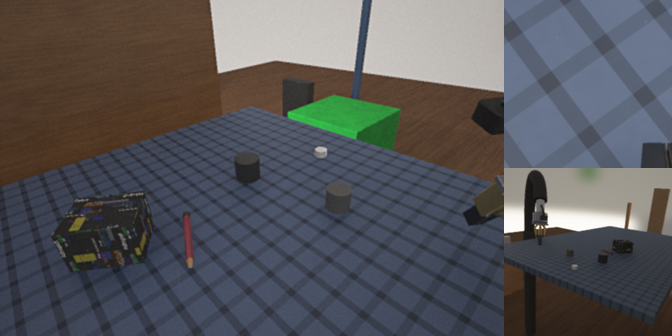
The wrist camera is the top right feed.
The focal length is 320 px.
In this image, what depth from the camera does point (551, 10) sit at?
18.1 centimetres

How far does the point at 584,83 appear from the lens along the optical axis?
0.554 feet

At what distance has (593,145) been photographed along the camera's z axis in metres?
0.160

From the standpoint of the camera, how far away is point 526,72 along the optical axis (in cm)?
17.3

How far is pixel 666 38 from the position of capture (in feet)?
0.562

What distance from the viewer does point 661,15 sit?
6.88 inches

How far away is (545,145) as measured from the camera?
163 millimetres
